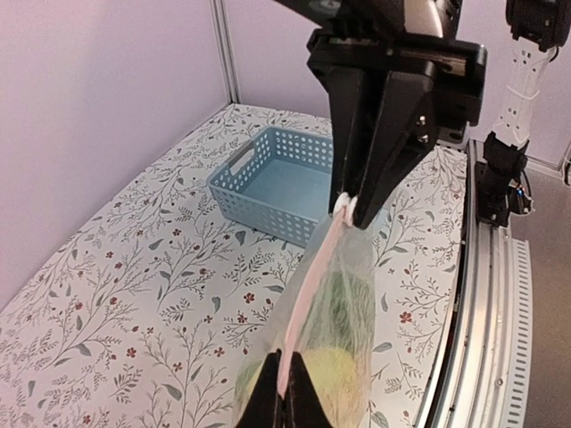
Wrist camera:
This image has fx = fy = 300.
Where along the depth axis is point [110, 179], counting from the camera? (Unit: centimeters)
Roughly 63.0 cm

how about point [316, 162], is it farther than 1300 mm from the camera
No

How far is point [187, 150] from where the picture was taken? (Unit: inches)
Roughly 29.1 in

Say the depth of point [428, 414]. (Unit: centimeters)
Roughly 28.5 cm

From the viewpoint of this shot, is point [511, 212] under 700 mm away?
Yes

